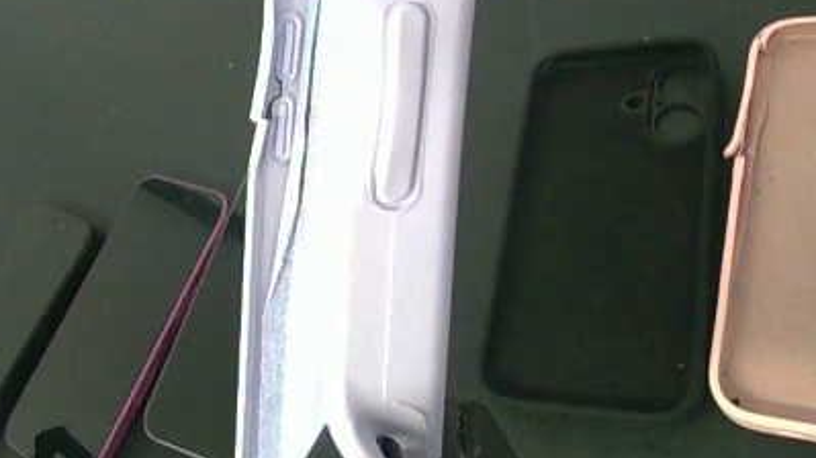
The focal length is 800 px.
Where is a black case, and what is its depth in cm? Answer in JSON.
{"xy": [604, 299], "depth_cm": 27.9}
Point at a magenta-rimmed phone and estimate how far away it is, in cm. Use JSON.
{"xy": [109, 350], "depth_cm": 37.3}
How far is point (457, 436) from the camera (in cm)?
8.1
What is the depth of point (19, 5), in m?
0.607
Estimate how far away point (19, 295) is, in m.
0.433
